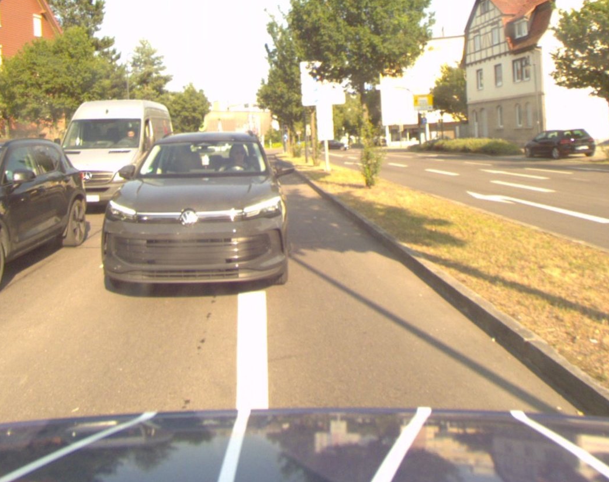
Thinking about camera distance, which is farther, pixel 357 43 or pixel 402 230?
pixel 357 43

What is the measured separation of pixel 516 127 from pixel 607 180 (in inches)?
845

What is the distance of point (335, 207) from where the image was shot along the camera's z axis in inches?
455

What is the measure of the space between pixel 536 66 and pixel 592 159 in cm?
1044

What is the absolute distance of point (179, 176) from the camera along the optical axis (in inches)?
272

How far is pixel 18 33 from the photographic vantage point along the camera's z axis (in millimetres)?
32669

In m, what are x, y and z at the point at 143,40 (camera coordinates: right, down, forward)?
(-15.72, -19.29, 48.04)

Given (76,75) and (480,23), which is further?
(480,23)

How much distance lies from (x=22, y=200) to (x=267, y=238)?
3.09 m

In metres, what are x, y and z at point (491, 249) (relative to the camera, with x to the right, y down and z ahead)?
(2.38, 0.06, 7.35)

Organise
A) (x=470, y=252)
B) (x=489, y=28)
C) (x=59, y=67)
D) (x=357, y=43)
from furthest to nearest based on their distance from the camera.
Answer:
(x=489, y=28), (x=59, y=67), (x=357, y=43), (x=470, y=252)

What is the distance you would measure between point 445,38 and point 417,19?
6765 cm

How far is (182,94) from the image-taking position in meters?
46.7

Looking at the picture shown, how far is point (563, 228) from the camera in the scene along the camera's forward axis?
30.7 ft

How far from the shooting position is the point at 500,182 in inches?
673

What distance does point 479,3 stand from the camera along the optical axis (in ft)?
130

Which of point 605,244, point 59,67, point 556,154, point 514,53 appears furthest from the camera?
point 514,53

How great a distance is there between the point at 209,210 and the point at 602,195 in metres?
11.8

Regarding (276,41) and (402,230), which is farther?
(276,41)

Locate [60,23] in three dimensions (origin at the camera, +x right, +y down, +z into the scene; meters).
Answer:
(-20.45, -17.95, 40.17)

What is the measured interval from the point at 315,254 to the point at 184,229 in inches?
130

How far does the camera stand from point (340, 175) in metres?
19.8

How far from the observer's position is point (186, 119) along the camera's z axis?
4832 centimetres
